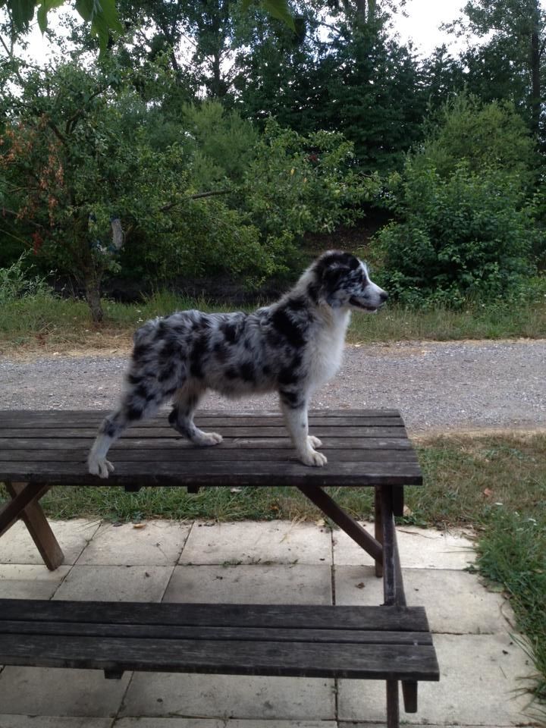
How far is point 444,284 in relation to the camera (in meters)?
12.9

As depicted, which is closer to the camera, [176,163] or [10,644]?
[10,644]

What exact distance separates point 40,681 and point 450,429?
4267 mm

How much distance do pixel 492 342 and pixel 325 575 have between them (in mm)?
6305

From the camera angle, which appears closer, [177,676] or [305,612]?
[305,612]

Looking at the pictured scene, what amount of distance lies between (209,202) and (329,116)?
53.6ft

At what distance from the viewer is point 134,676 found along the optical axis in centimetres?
328

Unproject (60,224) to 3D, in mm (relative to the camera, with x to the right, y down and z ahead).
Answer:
(-3171, -2085, 9953)

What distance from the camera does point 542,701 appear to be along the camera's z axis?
9.62 ft

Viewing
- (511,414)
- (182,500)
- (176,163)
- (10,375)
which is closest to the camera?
(182,500)

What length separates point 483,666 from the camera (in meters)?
3.17

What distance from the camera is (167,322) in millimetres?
3324

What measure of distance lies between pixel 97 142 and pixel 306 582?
7378mm

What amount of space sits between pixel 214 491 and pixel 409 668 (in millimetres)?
2963

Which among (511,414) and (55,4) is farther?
(511,414)

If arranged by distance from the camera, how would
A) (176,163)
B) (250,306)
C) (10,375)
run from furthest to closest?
(250,306) > (176,163) > (10,375)

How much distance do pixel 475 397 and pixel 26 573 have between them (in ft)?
16.1

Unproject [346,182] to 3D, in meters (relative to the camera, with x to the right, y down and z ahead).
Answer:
(1.22, -2.99, 10.98)

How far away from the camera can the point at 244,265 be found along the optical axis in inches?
460

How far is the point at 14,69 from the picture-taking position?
9.14 m

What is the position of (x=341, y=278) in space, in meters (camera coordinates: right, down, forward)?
(0.34, -0.43, 3.34)

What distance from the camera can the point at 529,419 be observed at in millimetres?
6543

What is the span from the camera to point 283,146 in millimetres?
10758
